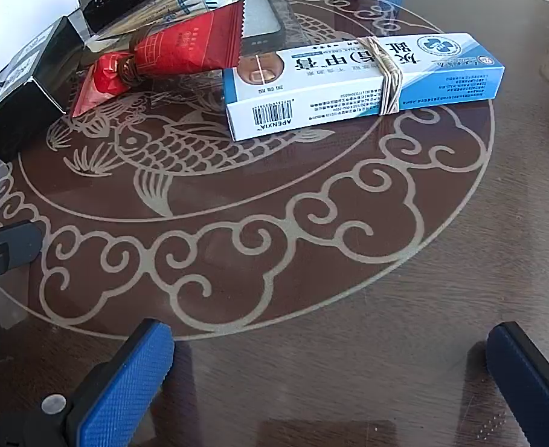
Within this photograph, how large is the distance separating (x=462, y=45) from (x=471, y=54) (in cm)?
1.0

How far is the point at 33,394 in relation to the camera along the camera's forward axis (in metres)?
0.110

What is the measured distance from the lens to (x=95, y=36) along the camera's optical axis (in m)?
0.245

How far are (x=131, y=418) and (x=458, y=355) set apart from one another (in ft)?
0.327

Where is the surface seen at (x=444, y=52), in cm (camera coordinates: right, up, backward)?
(8.4, 8.8, -16.1)

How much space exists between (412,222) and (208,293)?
0.080 meters

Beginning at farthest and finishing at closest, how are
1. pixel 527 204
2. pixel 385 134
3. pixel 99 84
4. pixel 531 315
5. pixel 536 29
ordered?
pixel 536 29 > pixel 99 84 > pixel 385 134 > pixel 527 204 > pixel 531 315

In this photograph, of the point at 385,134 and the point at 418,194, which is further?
the point at 385,134

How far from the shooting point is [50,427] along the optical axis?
0.060 metres

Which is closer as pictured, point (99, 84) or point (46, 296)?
point (46, 296)

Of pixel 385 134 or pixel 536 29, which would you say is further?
pixel 536 29

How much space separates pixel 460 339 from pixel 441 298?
0.016m

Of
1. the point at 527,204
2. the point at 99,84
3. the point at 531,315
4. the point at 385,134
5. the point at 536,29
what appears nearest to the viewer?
the point at 531,315

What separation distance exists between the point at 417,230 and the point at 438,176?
31 millimetres

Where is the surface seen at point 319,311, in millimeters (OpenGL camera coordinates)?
(14, -29, -120)

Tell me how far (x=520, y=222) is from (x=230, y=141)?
0.134 meters

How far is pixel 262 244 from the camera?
5.40 inches

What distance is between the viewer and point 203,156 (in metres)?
0.167

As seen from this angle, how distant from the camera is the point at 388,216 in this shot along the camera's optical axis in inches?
5.41

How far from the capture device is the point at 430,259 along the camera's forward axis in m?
0.125

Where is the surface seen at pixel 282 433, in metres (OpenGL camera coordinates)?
(0.001, -0.063, -0.098)

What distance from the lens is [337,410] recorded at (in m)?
0.100

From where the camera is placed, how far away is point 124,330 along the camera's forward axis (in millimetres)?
123
